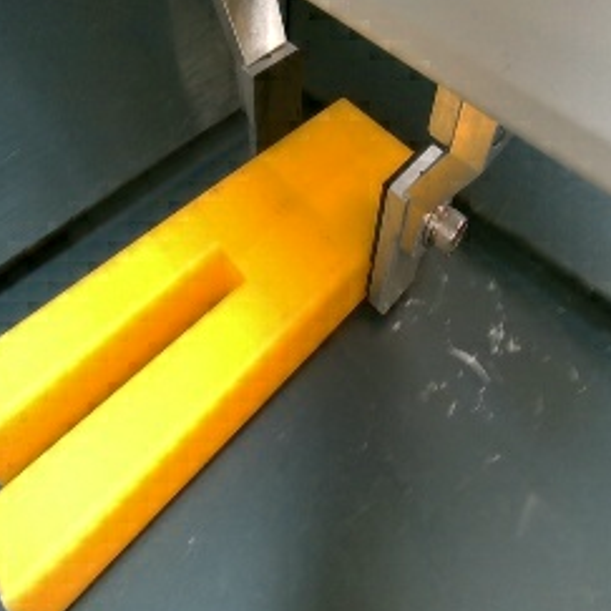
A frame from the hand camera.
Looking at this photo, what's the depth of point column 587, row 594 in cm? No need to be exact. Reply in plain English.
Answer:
10 cm.
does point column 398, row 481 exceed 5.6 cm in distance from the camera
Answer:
Yep.
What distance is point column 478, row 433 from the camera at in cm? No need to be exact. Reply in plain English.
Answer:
12 cm or so.
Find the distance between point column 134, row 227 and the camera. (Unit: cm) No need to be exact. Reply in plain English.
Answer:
The depth is 16 cm.
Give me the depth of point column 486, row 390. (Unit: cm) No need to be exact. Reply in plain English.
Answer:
It's about 13 cm away.
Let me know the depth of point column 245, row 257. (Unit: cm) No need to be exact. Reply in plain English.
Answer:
About 12 cm.
